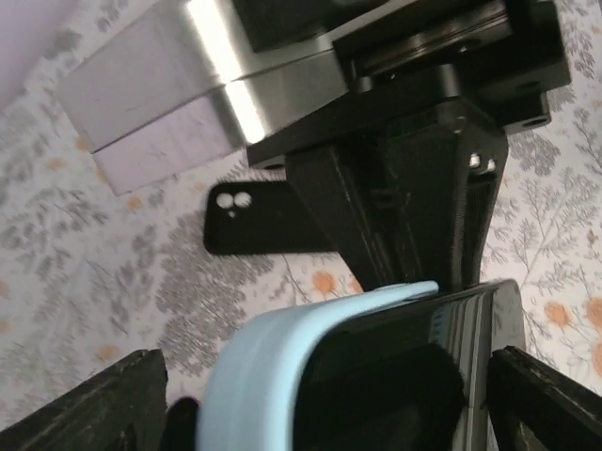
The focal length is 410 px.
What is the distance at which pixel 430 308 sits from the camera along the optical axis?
82mm

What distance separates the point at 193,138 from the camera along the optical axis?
0.063 metres

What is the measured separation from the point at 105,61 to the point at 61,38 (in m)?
0.588

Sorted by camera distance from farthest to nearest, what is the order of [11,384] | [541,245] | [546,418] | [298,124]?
[541,245]
[11,384]
[298,124]
[546,418]

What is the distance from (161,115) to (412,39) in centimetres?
7.1

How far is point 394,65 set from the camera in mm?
107

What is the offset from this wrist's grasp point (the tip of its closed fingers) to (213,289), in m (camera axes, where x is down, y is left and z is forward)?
(0.023, 0.084, 0.272)

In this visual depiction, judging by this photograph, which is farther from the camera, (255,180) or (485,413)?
(255,180)

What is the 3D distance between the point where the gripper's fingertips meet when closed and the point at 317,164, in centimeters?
5.7

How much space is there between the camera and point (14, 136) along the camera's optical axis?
46.2 centimetres

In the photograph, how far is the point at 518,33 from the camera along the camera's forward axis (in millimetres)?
97

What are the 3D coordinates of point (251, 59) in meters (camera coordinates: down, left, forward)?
(-0.024, 0.007, 0.059)

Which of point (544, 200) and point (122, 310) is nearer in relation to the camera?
point (122, 310)

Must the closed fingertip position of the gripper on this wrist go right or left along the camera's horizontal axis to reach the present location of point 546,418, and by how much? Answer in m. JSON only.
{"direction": "right", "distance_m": 0.037}

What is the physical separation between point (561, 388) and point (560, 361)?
1.040 feet

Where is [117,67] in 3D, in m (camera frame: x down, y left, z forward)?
(-0.025, 0.029, 0.065)

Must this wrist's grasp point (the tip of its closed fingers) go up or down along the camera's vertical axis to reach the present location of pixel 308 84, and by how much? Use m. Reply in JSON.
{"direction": "up", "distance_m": 0.060}

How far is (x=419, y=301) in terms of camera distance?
0.091m

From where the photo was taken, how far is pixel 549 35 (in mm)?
95

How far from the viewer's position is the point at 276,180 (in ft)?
1.363

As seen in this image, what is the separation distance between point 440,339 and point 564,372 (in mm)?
315

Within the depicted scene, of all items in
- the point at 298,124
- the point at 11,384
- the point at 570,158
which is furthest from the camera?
the point at 570,158

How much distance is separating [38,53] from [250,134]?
0.601 meters

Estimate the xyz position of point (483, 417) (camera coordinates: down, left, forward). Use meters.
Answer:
(0.044, -0.042, 0.091)

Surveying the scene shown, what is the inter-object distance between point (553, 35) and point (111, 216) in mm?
401

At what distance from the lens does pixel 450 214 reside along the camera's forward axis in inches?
4.06

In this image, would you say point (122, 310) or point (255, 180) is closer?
point (122, 310)
